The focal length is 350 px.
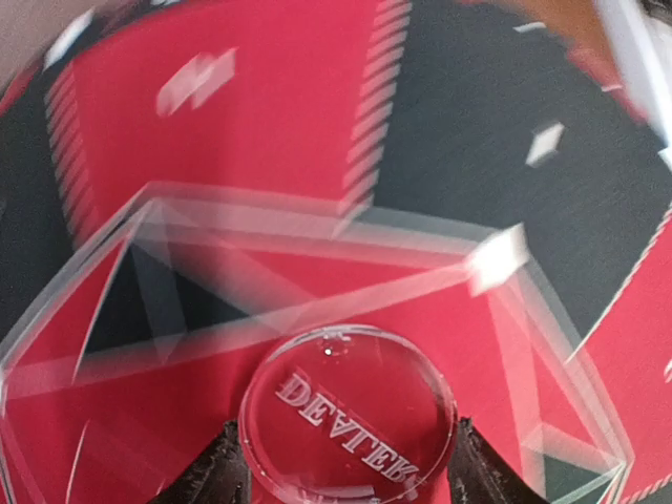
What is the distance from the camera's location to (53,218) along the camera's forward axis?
96 millimetres

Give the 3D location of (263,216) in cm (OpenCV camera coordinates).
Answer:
(-2.4, -1.3, 9.8)

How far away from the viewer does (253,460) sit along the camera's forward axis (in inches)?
3.24

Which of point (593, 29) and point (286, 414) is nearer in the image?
point (286, 414)

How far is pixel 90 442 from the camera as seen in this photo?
0.093 meters

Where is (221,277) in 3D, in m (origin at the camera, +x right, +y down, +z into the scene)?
(-0.036, 0.004, 0.097)

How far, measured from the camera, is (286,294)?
9.7cm

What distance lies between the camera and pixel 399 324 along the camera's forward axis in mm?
98

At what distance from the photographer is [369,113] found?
10.0 cm

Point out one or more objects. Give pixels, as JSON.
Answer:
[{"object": "clear disc", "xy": [347, 415]}]

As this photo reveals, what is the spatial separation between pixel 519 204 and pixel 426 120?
3.9 cm

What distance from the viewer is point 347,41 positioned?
4.00 inches

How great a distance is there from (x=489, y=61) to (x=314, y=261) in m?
0.092

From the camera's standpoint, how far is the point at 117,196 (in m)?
0.097

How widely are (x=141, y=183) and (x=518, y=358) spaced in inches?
5.15

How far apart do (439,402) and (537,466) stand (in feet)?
0.181
